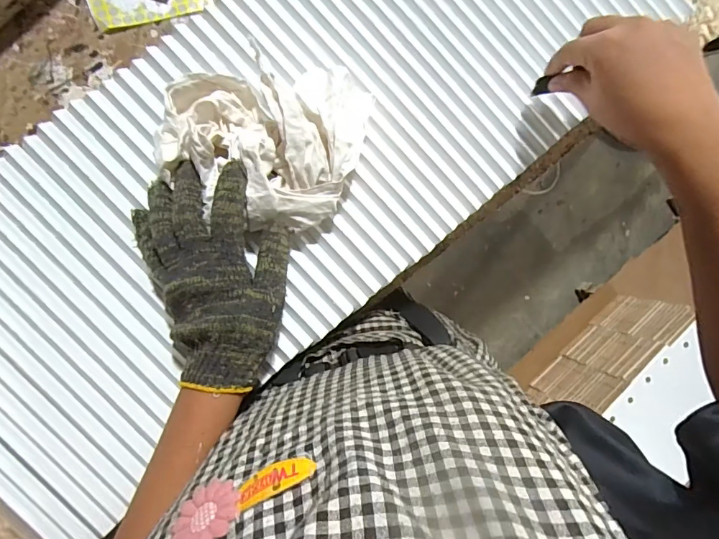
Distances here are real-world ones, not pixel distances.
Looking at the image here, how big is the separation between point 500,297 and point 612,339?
1.030 ft

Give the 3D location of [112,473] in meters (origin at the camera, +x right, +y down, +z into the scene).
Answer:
(-0.214, 0.176, 0.382)

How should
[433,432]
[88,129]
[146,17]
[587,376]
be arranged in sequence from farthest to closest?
[587,376] → [146,17] → [88,129] → [433,432]

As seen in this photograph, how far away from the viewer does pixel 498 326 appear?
1336mm

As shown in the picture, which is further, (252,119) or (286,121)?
(252,119)

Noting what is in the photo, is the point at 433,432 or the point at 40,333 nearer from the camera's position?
the point at 433,432

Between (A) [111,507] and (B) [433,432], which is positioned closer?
(B) [433,432]

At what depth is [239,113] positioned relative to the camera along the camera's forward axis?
0.366 meters

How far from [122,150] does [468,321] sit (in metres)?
1.114

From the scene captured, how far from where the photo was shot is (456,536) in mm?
177

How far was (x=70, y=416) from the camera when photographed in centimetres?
37.3

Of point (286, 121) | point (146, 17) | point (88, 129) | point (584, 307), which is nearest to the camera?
point (286, 121)

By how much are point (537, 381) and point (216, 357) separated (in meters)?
1.098

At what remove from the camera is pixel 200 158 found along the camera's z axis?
0.344 metres

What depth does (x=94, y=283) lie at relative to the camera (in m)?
0.375

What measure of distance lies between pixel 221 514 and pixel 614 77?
363mm

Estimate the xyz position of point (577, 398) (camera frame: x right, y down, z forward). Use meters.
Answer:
(0.527, 0.312, 1.068)

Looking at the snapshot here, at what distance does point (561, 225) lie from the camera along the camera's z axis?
1.344m

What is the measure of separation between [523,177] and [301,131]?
1.000 ft

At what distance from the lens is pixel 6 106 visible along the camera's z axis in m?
0.444

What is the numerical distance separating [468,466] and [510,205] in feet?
4.033

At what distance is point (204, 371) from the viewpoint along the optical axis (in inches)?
13.43

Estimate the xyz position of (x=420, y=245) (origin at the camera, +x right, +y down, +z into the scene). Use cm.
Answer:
(5.7, -2.2, 41.2)
